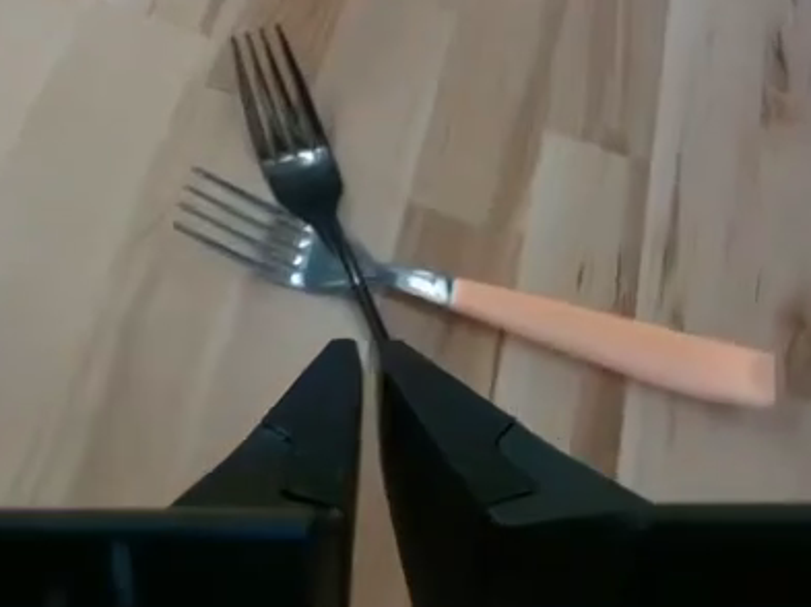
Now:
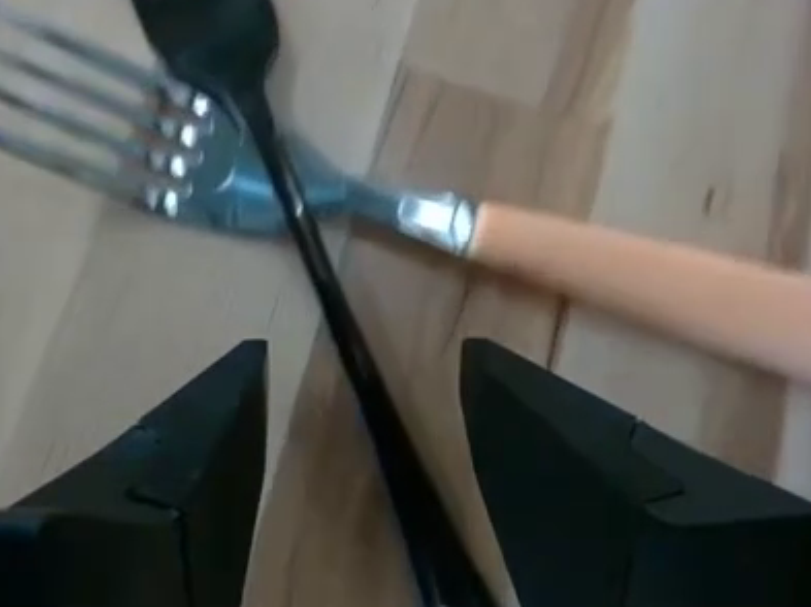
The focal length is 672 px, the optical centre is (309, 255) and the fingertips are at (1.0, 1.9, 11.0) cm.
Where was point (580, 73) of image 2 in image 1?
[507, 207]
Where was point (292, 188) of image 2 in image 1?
[353, 270]
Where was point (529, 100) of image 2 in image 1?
[479, 222]
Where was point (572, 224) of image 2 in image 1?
[505, 290]
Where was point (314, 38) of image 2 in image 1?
[361, 187]
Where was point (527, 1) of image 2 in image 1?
[476, 167]
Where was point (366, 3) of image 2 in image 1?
[388, 167]
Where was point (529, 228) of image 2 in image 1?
[481, 293]
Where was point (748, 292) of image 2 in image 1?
[599, 326]
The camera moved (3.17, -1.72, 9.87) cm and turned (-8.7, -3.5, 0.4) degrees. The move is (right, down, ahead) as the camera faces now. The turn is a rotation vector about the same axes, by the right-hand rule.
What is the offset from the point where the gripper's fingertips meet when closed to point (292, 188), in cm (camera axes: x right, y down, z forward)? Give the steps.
Match in image 1: (353, 270)
Lens distortion: small
Corrected for the turn = (353, 270) rotated by (8.7, 3.5, -0.4) degrees = (395, 167)
Disparity in x = 395 - 292 = 103 px
Pixels from centre = 395 - 309 = 86 px
Depth = (focal length * move right - pixels from centre * move ahead) / disparity = (672 * 3.17 - 86 * 9.87) / 103 = (2130.24 - 848.82) / 103 = 1281.42 / 103 = 12.4 cm
Right of the camera = (x - centre x) * depth / focal length = (292 - 309) * 12.4 / 672 = -0.3 cm
Down from the camera = (y - centre y) * depth / focal length = (188 - 255) * 12.4 / 672 = -1.2 cm
From the fingertips = (right, down, depth) - fingertips = (-0.3, -1.2, 12.4) - (1.0, 1.9, 11.0) = (-1.3, -3.1, 1.4) cm
Between the fingers? no
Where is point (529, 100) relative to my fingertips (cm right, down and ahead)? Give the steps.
Match in image 1: (479, 222)
Lens distortion: small, but the point shifts too little to triangulate reliably
Depth by eye ≈ 13.4 cm
Right of the camera = (x - centre x) * depth / focal length = (529 - 309) * 13.4 / 672 = 4.4 cm
Down from the camera = (y - centre y) * depth / focal length = (100 - 255) * 13.4 / 672 = -3.1 cm
From the fingertips = (right, down, depth) - fingertips = (4.4, -3.1, 13.4) - (1.0, 1.9, 11.0) = (3.4, -5.0, 2.4) cm
Between the fingers? no
